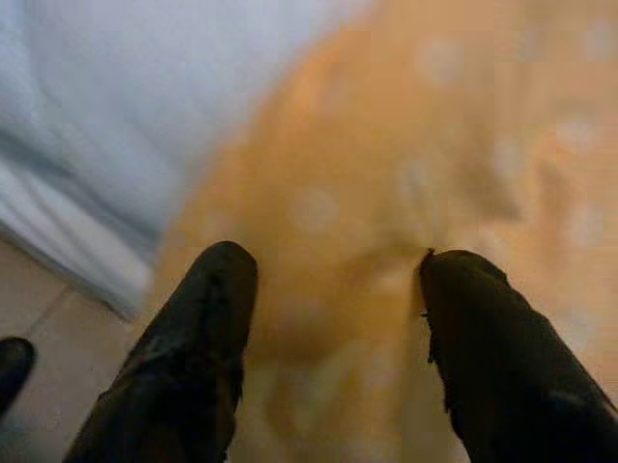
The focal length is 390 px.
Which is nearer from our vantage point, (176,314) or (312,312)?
(176,314)

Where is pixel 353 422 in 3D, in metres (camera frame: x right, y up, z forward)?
(0.012, -0.051, 0.103)

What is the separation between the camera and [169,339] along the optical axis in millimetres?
62

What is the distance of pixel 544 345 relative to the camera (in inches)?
2.51

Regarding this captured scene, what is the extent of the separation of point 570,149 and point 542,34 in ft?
0.097

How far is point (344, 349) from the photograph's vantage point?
103 millimetres

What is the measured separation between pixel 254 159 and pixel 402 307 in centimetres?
5.6

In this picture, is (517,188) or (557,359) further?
(517,188)

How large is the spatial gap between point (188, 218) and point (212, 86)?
0.125ft

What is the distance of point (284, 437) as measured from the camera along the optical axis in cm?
10.4

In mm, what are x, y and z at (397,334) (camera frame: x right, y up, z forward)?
(24, -28, 104)

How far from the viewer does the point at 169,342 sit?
6.2 cm

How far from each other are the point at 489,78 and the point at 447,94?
0.011m

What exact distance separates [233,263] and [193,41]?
6.1 centimetres

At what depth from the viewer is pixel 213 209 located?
110 mm

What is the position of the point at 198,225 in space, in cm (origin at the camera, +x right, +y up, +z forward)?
(-3.2, 0.1, 11.2)

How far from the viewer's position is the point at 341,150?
0.098 metres

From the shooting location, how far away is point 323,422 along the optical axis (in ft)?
0.339

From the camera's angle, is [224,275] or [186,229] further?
[186,229]

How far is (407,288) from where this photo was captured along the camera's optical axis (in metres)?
0.104

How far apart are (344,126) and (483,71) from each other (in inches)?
1.40
